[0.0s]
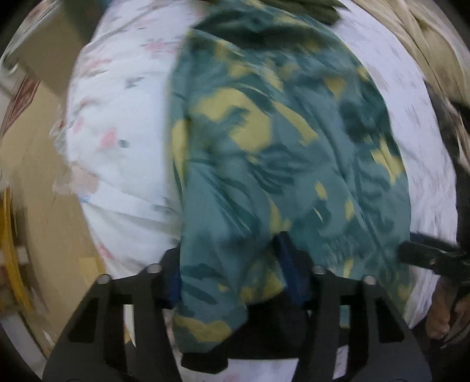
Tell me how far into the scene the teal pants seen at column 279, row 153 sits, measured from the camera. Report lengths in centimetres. about 11.9cm
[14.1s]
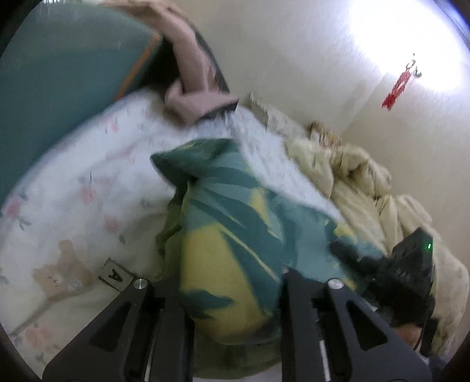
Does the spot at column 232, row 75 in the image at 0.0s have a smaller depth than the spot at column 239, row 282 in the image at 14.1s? no
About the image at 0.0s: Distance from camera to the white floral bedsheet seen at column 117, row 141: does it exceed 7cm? yes
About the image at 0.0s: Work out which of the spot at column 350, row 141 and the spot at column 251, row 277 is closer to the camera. the spot at column 251, row 277
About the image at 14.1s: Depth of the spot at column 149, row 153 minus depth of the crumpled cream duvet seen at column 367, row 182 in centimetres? about -43.5cm
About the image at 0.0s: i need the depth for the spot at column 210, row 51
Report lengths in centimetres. about 13.2cm
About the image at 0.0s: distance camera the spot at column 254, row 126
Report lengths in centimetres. about 11.7cm
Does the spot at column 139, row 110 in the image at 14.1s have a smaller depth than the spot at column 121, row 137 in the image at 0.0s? no
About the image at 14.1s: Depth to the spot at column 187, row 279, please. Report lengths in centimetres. about 6.7cm
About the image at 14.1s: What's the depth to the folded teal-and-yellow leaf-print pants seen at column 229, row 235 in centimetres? about 8.1cm
